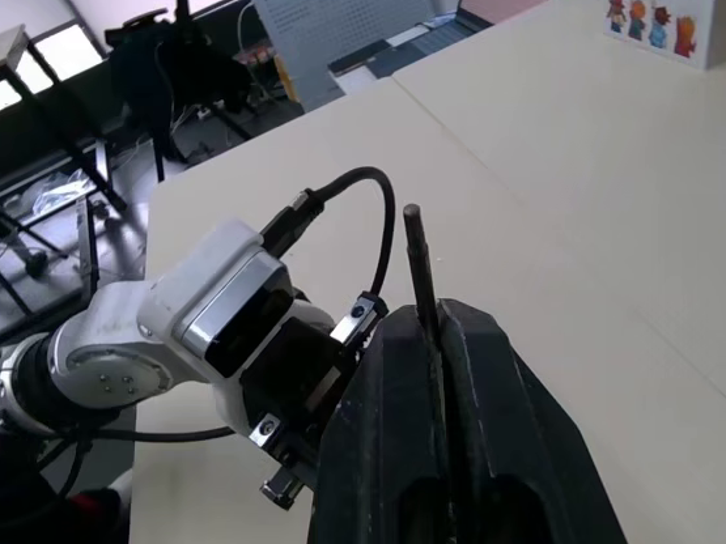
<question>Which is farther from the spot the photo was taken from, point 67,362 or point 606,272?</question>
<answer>Point 606,272 is further away.</answer>
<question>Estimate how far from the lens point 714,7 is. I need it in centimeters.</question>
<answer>Roughly 48.6 centimetres from the viewpoint.</answer>
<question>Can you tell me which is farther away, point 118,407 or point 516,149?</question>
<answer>Point 516,149 sits farther back.</answer>
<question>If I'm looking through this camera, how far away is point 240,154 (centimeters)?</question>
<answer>It's about 75.8 centimetres away.</answer>
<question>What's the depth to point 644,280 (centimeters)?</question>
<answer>That's 38.1 centimetres.</answer>
